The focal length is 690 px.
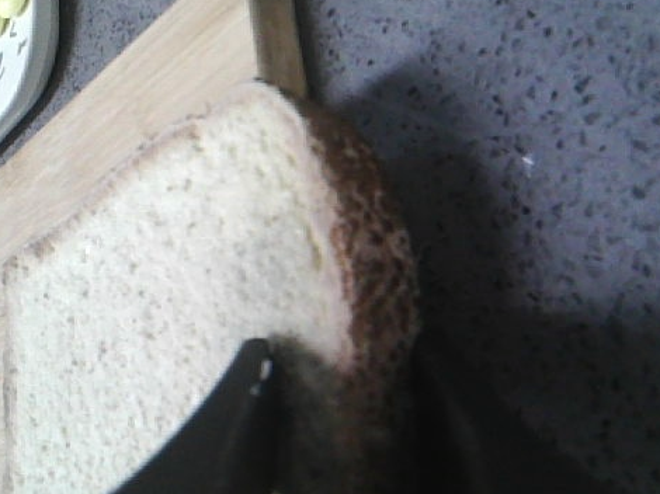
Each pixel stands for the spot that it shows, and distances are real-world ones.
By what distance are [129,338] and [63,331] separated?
0.032 m

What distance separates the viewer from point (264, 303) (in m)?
0.114

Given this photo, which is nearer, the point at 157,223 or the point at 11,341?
the point at 157,223

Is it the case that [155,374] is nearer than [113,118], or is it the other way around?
[155,374]

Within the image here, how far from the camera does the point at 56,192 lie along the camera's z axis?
0.239m

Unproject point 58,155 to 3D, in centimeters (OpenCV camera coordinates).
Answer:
(-9.5, -3.2, 24.2)

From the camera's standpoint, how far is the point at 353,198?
0.105 meters

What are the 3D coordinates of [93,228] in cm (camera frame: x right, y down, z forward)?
(-5.5, -0.5, 16.3)

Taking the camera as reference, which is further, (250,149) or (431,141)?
(431,141)

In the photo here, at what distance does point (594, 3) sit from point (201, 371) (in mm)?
99

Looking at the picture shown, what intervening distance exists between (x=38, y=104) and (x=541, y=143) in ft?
0.812

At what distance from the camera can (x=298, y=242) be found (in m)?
0.108

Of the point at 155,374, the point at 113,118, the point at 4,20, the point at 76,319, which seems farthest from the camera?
the point at 4,20

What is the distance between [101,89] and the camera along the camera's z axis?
0.226 m

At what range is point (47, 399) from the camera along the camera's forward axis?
0.572ft

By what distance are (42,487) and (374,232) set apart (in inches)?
4.62

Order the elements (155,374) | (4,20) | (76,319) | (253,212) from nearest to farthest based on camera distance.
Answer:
1. (253,212)
2. (155,374)
3. (76,319)
4. (4,20)

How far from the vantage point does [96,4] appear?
0.918 ft

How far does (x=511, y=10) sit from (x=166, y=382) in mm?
101

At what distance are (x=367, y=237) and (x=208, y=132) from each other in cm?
4.6

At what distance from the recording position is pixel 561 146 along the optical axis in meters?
0.126

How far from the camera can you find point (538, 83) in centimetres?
13.1

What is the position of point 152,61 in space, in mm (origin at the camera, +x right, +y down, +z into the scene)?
(-53, -56, 206)
